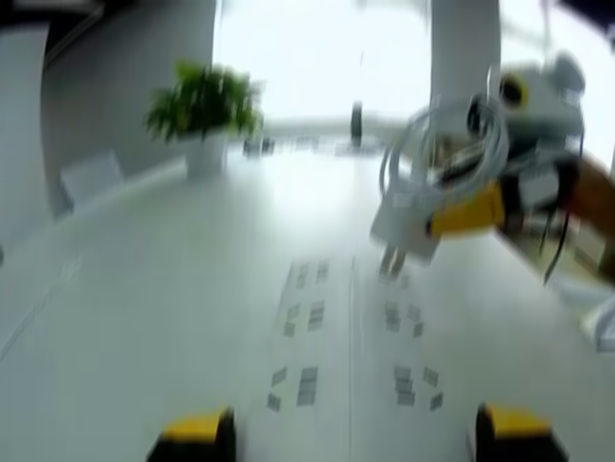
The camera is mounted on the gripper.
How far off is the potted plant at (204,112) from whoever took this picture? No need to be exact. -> 0.72 m
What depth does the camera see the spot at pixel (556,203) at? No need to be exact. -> 0.15 m
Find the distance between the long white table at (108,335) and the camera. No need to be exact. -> 0.18 m
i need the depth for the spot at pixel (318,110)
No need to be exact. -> 2.20 m
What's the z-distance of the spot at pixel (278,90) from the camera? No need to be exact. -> 2.14 m
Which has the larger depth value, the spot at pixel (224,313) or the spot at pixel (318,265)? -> the spot at pixel (318,265)
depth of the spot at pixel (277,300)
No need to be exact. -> 0.21 m
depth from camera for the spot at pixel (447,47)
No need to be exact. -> 1.78 m
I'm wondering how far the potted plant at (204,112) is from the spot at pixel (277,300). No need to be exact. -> 0.70 m
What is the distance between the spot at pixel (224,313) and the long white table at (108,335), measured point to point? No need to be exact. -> 0.11 m
